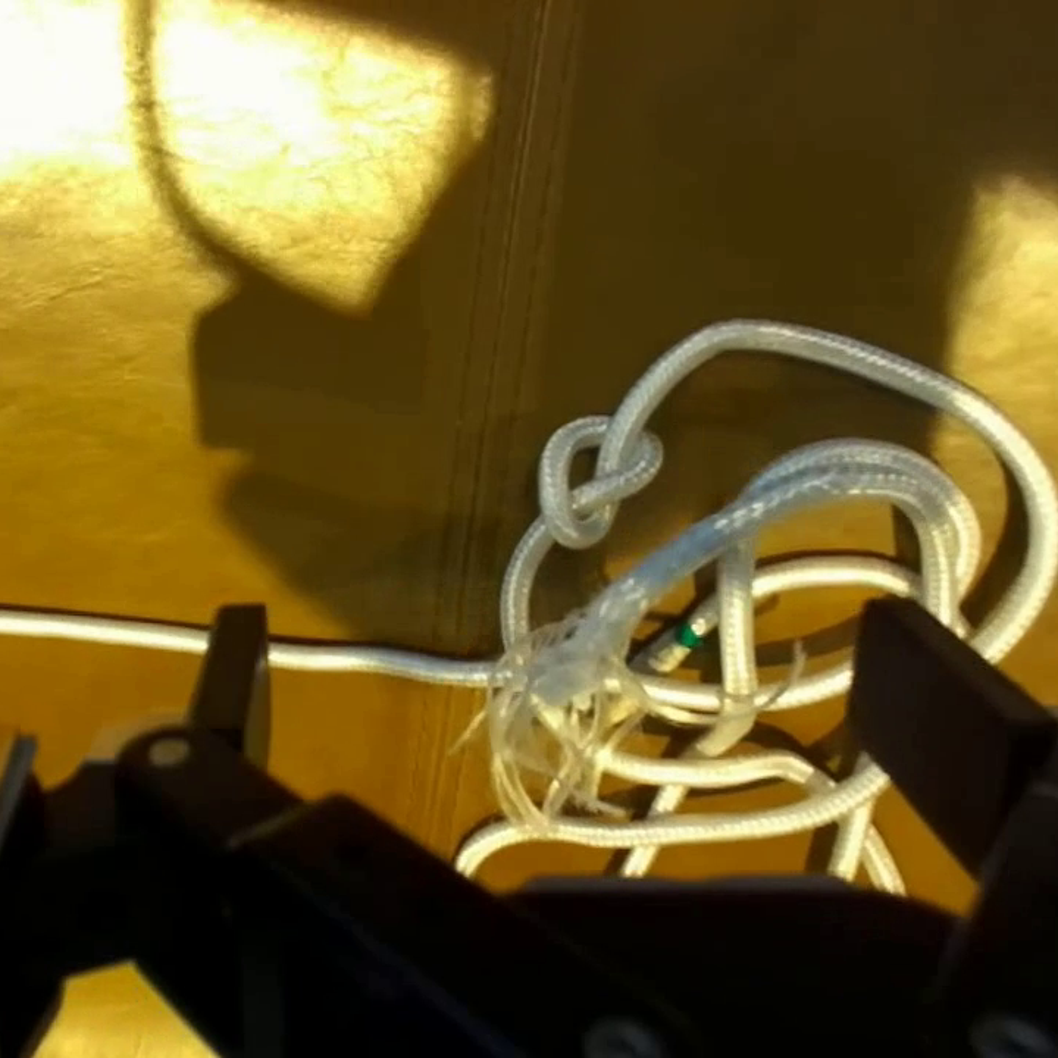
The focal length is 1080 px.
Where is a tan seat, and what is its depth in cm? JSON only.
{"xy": [102, 303], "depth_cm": 23.4}
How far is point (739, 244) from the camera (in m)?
0.21
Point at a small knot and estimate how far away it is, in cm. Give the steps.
Position in the image: (579, 509)
Edges: (549, 440), (619, 500)
Size in the image = √((619 - 549)² + (500 - 440)²) = 92 px
Real size ≈ 2.0 cm
Depth = focal length × real size / size in the image = 1080 × 2.0 / 92 = 23.5 cm
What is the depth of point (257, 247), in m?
0.23
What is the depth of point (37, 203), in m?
0.23
